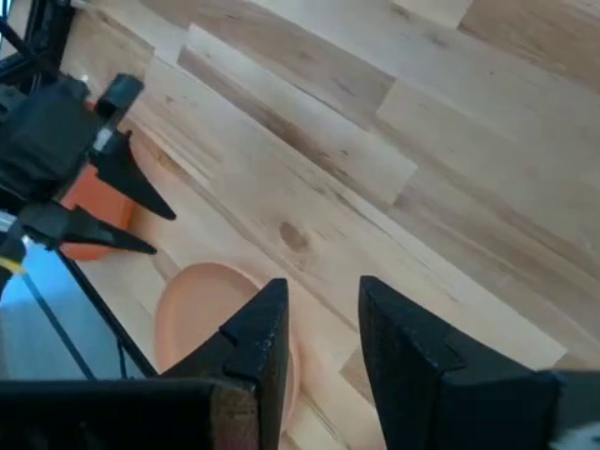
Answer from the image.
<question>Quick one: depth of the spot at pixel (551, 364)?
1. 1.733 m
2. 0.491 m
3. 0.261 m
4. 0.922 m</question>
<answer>3. 0.261 m</answer>
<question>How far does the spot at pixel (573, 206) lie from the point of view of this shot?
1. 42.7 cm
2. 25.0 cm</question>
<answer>2. 25.0 cm</answer>
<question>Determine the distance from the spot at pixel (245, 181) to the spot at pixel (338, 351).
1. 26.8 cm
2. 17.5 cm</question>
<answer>2. 17.5 cm</answer>
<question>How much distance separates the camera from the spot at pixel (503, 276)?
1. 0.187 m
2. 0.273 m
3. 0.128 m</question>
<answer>2. 0.273 m</answer>
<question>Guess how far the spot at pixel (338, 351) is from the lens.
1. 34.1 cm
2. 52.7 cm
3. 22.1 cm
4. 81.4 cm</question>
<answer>1. 34.1 cm</answer>
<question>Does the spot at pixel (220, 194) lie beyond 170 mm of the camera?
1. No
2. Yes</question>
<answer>2. Yes</answer>
